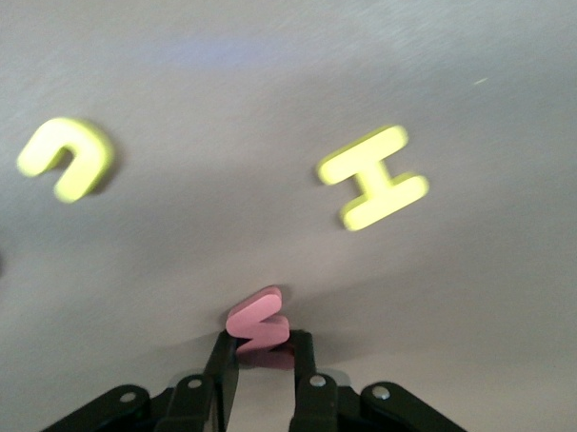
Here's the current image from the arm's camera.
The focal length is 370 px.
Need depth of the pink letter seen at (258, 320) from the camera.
14.7 centimeters
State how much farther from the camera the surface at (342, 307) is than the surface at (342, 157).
2.6 centimeters
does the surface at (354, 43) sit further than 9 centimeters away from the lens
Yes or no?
yes
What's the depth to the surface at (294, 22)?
12.6 centimeters
